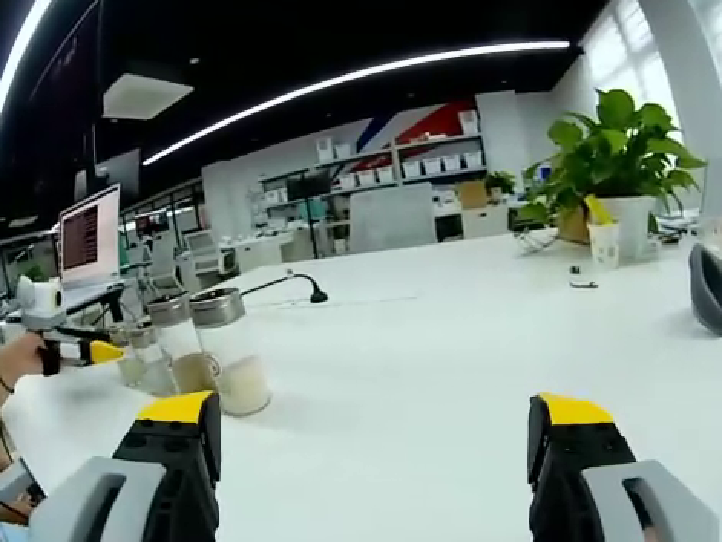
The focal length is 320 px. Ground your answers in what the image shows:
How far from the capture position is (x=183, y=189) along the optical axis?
5157 millimetres

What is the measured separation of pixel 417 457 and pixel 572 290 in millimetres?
391

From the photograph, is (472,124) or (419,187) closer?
(419,187)

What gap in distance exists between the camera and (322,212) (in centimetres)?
440.0

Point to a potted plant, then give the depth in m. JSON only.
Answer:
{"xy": [613, 163], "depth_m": 0.456}

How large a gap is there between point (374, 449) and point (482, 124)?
538.3cm

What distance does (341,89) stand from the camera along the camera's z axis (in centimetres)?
432.6

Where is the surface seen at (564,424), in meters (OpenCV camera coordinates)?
(0.062, 0.049, 0.077)

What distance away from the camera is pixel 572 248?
27.19 inches

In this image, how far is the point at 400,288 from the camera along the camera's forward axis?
0.656 meters

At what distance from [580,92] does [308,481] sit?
4.950m

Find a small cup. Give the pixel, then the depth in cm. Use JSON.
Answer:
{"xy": [603, 244], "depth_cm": 47.2}

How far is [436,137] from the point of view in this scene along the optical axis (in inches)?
189.94

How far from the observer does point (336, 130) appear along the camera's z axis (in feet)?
17.301

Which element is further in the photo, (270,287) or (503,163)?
(503,163)

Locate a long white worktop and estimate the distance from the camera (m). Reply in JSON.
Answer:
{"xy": [411, 392], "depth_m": 0.291}

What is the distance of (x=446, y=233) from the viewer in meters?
3.669

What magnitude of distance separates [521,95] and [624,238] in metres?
5.212

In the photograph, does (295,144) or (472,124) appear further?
(295,144)

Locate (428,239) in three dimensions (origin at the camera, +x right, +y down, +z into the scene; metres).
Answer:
(0.312, -0.145, 1.476)
